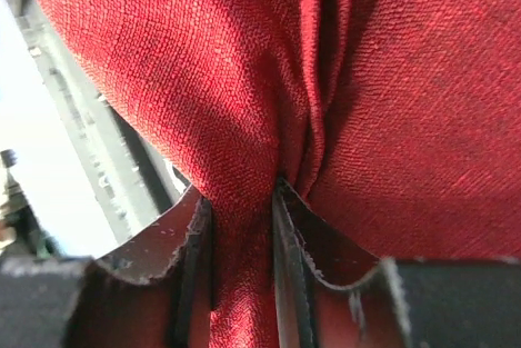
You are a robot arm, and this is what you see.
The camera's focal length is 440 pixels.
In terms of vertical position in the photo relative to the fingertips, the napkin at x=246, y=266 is further down.
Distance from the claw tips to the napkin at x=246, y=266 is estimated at 1.3 in.
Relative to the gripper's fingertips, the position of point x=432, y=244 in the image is lower.
